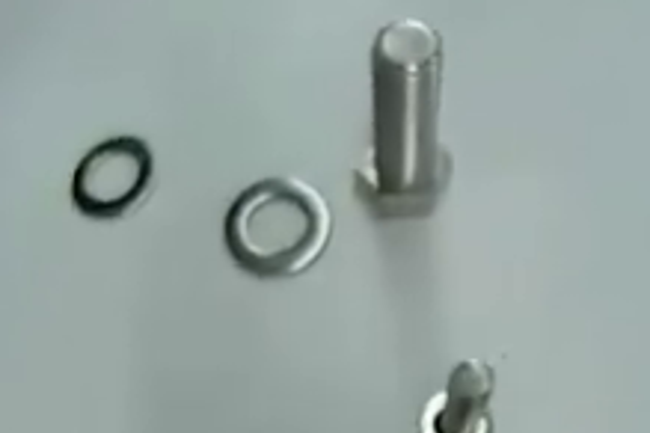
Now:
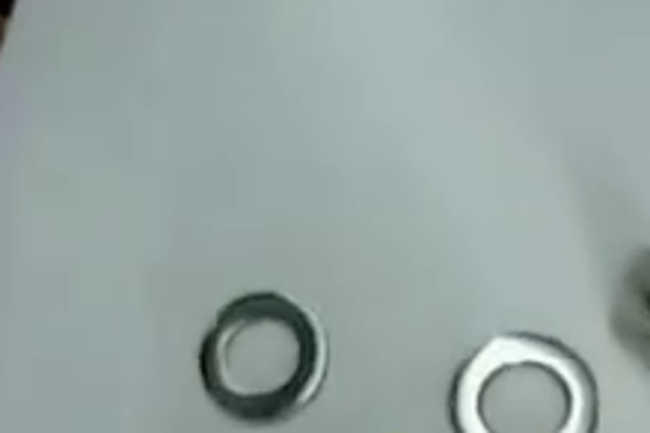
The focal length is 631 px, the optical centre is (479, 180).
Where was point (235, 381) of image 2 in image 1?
[96, 193]
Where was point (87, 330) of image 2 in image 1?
[7, 157]
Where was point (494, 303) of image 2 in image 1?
[280, 158]
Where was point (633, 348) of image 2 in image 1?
[371, 201]
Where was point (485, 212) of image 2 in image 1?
[292, 98]
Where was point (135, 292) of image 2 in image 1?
[45, 133]
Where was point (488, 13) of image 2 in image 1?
out of view
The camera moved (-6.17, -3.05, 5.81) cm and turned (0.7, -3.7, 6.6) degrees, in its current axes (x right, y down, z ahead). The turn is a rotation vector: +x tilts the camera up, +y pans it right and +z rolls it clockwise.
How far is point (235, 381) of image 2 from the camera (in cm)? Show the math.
Match in image 1: (96, 193)
Lens distortion: too large to triangulate
Depth by eye ≈ 15.2 cm
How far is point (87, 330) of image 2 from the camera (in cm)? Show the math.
Match in image 1: (7, 157)
Lens distortion: too large to triangulate
Depth by eye ≈ 15.9 cm
